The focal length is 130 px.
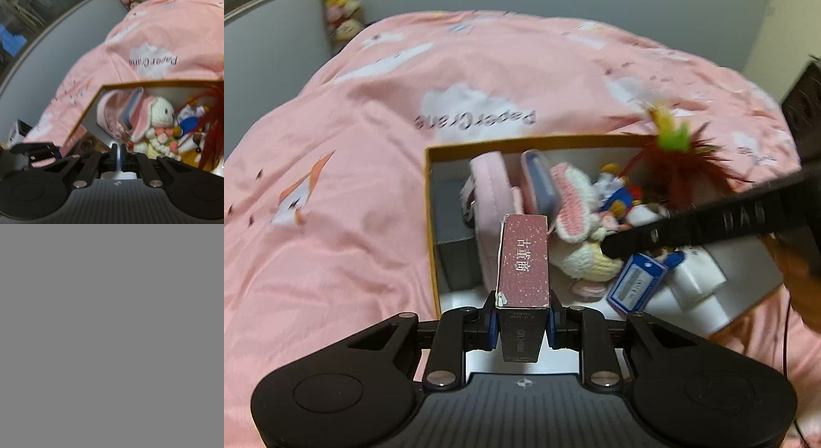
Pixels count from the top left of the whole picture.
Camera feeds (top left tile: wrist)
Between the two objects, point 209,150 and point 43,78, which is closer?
point 209,150

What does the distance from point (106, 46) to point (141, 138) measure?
37.1 centimetres

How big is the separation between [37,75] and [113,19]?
43.89 inches

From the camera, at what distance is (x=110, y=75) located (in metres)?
0.374

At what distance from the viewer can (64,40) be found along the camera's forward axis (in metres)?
1.077

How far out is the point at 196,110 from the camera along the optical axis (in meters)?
0.169

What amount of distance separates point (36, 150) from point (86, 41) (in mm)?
1309

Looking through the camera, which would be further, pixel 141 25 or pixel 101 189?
pixel 141 25

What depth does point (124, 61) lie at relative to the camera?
367 millimetres

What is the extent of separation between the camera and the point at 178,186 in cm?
4.8

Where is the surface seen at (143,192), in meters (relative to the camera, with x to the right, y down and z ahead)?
(0.013, 0.036, 0.047)

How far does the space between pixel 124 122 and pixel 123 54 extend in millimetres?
254

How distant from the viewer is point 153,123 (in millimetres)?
183

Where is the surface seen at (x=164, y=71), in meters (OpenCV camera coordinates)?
(0.119, -0.093, 0.268)

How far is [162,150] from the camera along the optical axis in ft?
0.536

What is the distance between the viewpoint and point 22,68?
36.10 inches

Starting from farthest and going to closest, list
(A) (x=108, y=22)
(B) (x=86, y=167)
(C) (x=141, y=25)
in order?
(A) (x=108, y=22)
(C) (x=141, y=25)
(B) (x=86, y=167)
